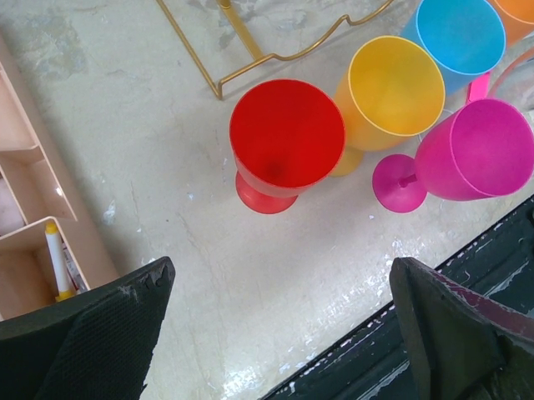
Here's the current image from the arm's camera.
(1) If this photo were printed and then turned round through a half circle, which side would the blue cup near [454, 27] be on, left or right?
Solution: Left
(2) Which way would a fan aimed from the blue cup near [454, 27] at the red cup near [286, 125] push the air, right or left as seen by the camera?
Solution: Left
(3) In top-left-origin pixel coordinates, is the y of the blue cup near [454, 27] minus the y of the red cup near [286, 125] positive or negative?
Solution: Negative
